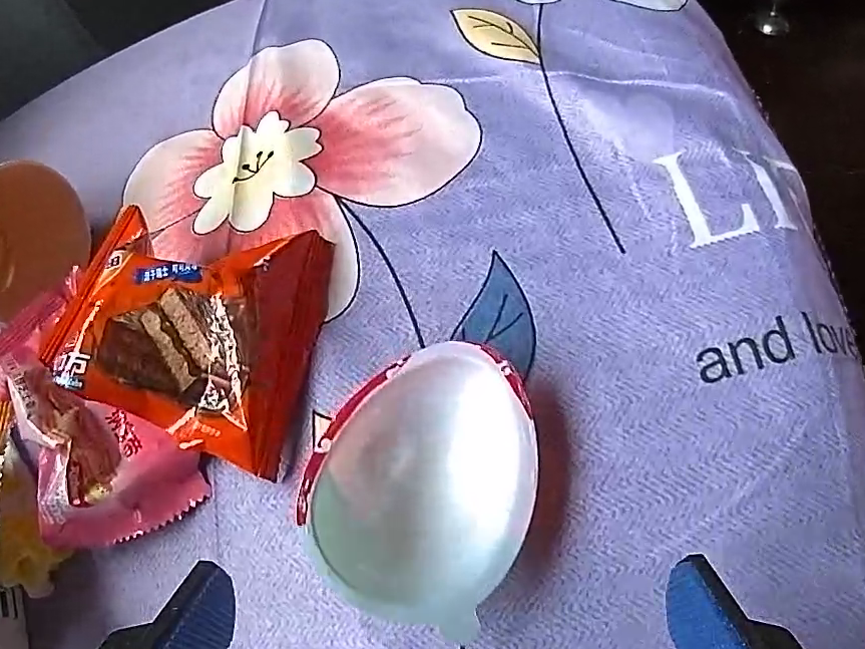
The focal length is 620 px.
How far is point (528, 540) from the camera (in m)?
0.160
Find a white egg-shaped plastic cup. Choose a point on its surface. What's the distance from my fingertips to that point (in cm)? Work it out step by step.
Where the fingertips would meet: pixel (456, 574), depth: about 12.9 cm
White egg-shaped plastic cup: pixel (426, 479), depth: about 16.7 cm
Forward = object depth - fingertip depth = 16.7 - 12.9 = 3.8 cm
Right of the fingertips: about -0.8 cm
Down from the fingertips: about -1.6 cm
Distance = sqrt(forward^2 + right^2 + down^2) = sqrt(3.8^2 + (-0.8)^2 + (-1.6)^2) = 4.2 cm
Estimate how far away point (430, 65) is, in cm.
23.2
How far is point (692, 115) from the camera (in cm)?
19.1
